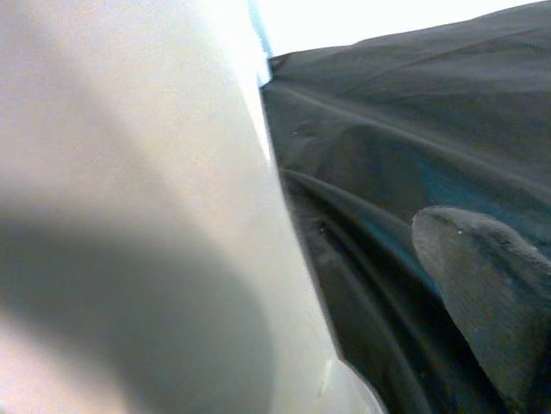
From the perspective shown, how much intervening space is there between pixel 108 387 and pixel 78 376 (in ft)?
0.04

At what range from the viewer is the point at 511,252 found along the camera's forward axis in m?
0.07

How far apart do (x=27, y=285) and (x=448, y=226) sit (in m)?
0.14

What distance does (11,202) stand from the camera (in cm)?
13.1

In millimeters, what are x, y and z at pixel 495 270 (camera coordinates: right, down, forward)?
(45, 14, 72)

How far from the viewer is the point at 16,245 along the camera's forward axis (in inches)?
5.04

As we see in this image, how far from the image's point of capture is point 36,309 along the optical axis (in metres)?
0.13

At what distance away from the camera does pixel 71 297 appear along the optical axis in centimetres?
13.7

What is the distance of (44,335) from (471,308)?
5.59 inches

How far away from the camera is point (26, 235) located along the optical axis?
5.16 inches

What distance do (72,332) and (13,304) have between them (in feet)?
0.11

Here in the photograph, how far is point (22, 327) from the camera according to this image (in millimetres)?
123

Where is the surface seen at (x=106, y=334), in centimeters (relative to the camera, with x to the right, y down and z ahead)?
(-6.8, 5.3, 13.9)

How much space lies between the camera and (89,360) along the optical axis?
0.441 feet

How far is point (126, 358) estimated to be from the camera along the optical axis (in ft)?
0.46

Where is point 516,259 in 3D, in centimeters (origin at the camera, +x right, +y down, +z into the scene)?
(4.8, 1.1, 7.0)

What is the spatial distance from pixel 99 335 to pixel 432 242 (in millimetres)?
128
